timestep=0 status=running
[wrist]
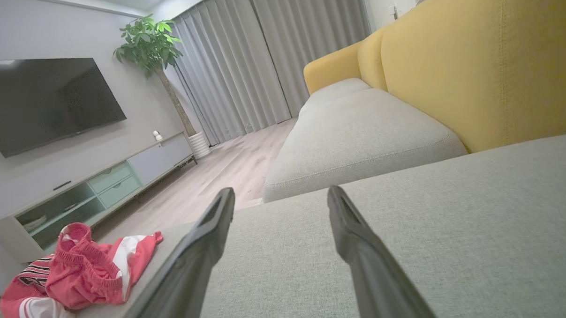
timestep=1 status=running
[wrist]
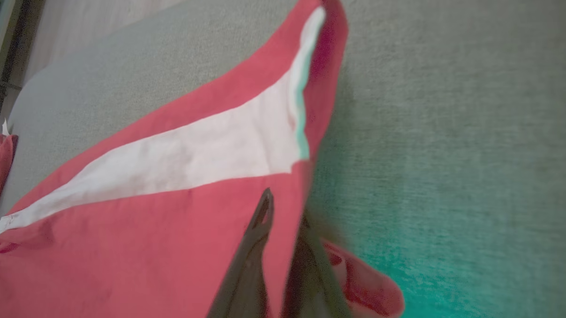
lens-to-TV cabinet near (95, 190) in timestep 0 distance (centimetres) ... 188.6
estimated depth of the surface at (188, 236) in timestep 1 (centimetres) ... 12.0
